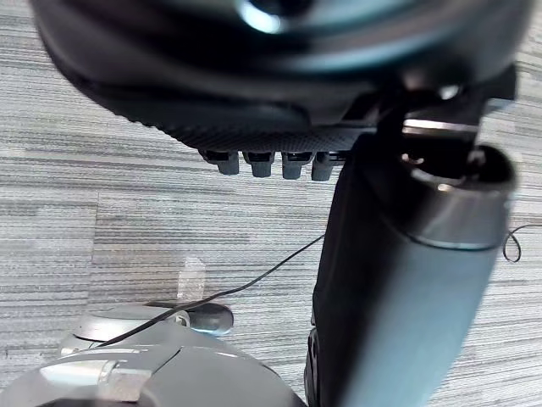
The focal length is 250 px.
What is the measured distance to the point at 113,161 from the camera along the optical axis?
0.56 m

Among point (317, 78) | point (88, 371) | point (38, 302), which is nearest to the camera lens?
point (317, 78)

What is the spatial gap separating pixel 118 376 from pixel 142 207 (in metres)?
0.55

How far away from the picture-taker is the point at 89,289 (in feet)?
1.71

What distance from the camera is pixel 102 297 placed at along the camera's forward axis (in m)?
0.52

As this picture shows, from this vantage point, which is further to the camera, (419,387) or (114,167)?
(114,167)

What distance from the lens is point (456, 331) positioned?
53 mm

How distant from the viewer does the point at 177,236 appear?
566 mm

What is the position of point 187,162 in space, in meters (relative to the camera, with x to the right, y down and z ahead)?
(-0.222, -0.127, 0.592)

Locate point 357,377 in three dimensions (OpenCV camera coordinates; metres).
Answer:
(0.018, 0.039, 0.062)

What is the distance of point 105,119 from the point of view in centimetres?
56.6

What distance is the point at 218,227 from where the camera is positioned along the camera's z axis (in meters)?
0.59

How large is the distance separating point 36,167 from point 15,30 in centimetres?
33.9

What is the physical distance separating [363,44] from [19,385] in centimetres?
17.2

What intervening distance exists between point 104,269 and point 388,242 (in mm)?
631

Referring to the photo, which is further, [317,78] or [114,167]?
[114,167]

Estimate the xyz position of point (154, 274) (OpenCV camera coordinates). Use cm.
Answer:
(-27.6, 12.4, 54.7)

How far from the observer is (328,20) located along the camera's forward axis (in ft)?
0.13

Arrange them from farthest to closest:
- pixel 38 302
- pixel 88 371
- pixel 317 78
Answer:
1. pixel 38 302
2. pixel 88 371
3. pixel 317 78

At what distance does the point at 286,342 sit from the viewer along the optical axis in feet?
1.97

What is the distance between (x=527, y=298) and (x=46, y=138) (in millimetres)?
1379

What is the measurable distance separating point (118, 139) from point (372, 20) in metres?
0.67

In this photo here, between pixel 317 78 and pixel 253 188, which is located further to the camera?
pixel 253 188
